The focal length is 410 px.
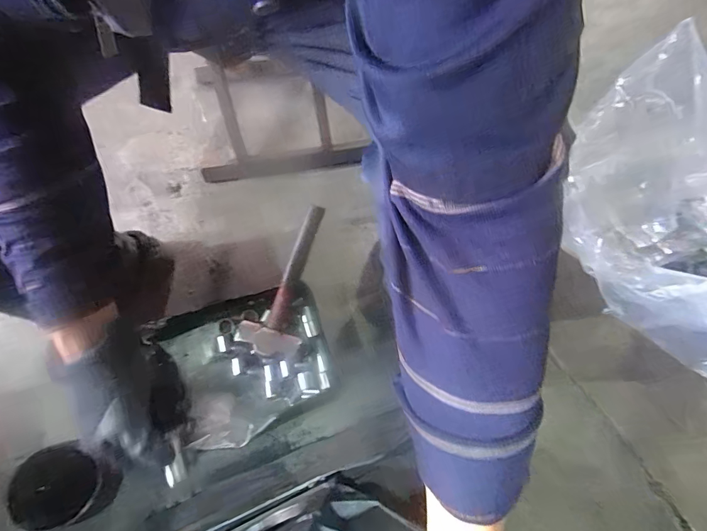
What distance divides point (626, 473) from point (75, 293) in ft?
2.473

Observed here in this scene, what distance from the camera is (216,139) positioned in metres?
0.797

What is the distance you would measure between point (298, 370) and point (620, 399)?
49.8 centimetres

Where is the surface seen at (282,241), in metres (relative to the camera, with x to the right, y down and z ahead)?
(-0.128, -0.044, 0.741)

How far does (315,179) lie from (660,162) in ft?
1.695

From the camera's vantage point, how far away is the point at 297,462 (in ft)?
2.067

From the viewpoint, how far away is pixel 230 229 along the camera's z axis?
785 mm

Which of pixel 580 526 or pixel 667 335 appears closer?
pixel 580 526

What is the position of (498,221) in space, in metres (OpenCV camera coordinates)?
(0.066, -0.020, 0.189)

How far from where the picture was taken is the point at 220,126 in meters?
0.794

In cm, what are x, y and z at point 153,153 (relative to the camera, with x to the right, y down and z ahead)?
(-38.1, -21.2, 78.4)

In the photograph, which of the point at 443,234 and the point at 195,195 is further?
the point at 195,195

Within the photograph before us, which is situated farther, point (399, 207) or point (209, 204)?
point (209, 204)

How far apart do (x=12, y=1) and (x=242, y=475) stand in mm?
620

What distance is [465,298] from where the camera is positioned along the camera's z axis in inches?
8.16

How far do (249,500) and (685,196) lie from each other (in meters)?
0.765

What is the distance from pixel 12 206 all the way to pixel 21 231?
0.78 inches

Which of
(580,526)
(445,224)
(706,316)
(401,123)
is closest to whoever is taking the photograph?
(401,123)

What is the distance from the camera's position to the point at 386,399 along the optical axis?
65.1cm

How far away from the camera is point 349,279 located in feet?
2.391

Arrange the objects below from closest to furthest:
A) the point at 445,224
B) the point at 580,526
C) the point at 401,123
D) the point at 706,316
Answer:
the point at 401,123
the point at 445,224
the point at 580,526
the point at 706,316

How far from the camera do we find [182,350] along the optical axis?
676 mm

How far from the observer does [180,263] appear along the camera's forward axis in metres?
0.744
